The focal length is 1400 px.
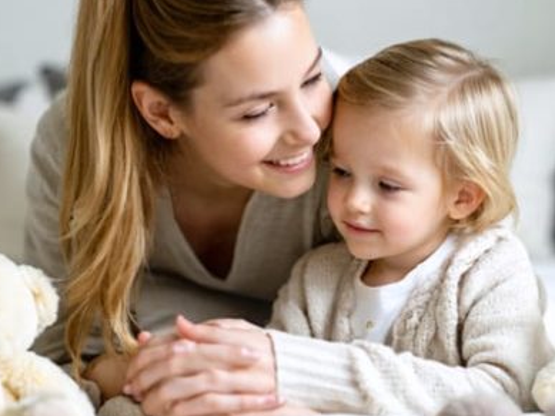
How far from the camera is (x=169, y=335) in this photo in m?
1.65

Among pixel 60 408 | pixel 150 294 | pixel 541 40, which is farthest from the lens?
pixel 541 40

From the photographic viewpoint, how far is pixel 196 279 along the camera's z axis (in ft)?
6.70

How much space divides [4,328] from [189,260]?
0.54 metres

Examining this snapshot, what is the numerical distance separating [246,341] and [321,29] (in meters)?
1.97

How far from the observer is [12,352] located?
4.87 ft

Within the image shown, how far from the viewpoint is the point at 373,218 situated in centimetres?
170

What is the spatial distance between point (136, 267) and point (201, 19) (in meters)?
0.33

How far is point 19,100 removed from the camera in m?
3.25

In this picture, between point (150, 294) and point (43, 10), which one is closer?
point (150, 294)

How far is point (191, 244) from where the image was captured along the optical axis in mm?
2008

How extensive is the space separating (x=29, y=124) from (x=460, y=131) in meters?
1.48

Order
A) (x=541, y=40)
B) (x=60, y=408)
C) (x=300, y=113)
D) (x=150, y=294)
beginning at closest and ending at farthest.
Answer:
(x=60, y=408)
(x=300, y=113)
(x=150, y=294)
(x=541, y=40)

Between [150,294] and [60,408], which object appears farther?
[150,294]

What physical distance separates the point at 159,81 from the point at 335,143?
0.24 metres

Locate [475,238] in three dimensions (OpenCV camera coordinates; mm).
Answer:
(245, 38, 1742)

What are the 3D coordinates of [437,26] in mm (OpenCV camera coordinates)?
(395, -450, 3468)

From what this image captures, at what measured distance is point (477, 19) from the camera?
11.3 feet

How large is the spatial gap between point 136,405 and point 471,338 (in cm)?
40

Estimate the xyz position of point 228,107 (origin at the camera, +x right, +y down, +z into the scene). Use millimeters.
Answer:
(-60, -123, 1719)

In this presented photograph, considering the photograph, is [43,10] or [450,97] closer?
[450,97]

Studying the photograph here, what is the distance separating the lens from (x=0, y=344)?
1471 millimetres

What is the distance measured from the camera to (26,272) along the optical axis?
1541 millimetres
